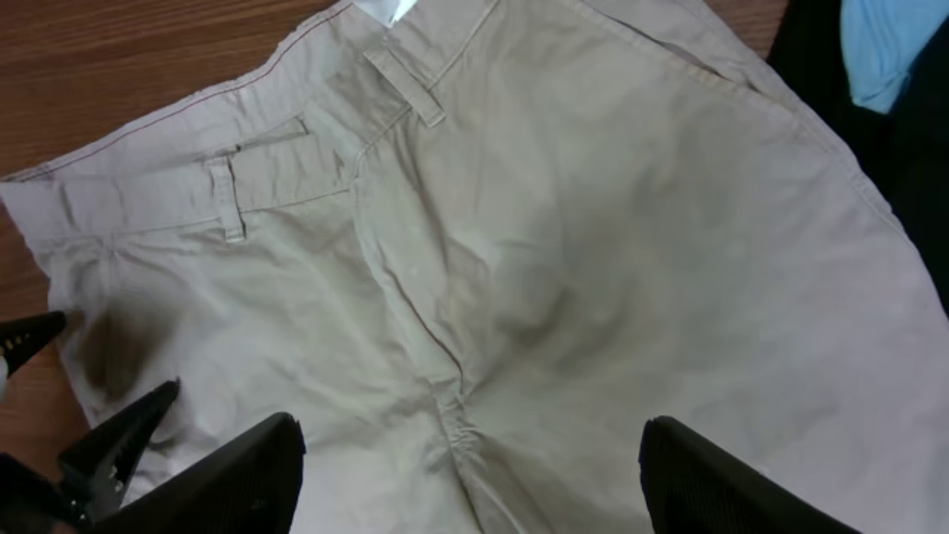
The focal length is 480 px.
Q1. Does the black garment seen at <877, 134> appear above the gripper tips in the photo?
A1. Yes.

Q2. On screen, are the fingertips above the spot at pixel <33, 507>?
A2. Yes.

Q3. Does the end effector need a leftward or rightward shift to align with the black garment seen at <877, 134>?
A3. Right.

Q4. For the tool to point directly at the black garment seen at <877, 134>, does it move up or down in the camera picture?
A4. Up.

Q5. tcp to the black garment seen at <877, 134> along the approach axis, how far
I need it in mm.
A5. Roughly 164 millimeters.

